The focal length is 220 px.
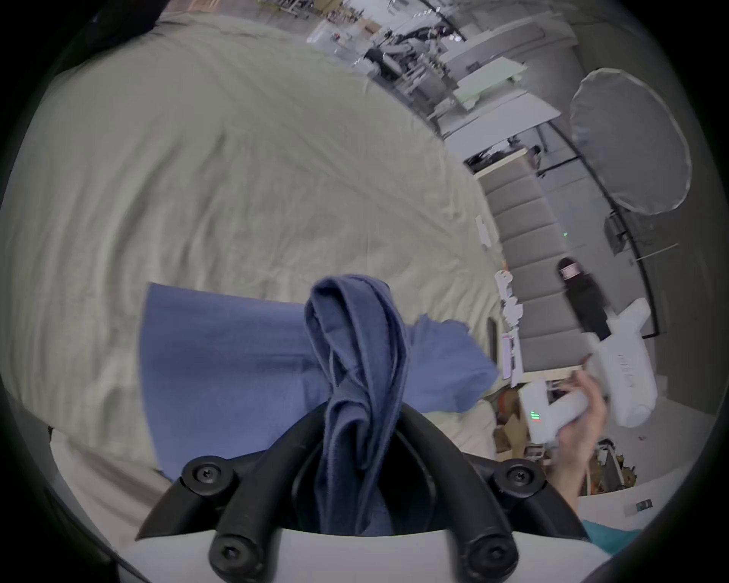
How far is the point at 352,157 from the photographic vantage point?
0.332 metres

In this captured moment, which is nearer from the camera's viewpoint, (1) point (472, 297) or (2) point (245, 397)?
(2) point (245, 397)

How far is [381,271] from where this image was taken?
0.987 ft

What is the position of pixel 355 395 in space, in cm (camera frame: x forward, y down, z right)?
(7.8, 4.0, -0.4)

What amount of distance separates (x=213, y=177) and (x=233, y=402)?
0.218 metres

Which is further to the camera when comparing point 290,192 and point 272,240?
point 290,192

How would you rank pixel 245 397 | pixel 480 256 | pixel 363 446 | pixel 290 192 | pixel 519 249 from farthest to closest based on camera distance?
1. pixel 519 249
2. pixel 480 256
3. pixel 290 192
4. pixel 245 397
5. pixel 363 446

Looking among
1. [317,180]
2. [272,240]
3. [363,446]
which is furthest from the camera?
[317,180]

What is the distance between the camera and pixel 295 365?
0.178 metres

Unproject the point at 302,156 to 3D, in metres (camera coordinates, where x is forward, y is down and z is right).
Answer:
(0.258, -0.192, -0.087)

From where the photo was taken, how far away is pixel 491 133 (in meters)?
2.037

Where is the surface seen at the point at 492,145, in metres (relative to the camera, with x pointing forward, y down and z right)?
(1.974, -1.836, 1.590)

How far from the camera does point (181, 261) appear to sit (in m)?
0.139

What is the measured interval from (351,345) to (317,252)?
0.171 metres

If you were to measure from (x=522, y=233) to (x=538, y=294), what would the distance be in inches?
12.00

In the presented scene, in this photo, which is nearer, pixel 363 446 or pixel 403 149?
pixel 363 446

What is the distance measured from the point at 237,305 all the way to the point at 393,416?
0.154 metres

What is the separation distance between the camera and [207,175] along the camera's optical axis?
164mm

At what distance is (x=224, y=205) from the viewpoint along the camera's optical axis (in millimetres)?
174

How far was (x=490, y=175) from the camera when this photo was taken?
101.0 cm

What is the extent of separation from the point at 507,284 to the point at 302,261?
2.548ft

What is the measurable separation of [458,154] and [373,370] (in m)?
3.333

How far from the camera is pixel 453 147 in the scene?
2582 millimetres
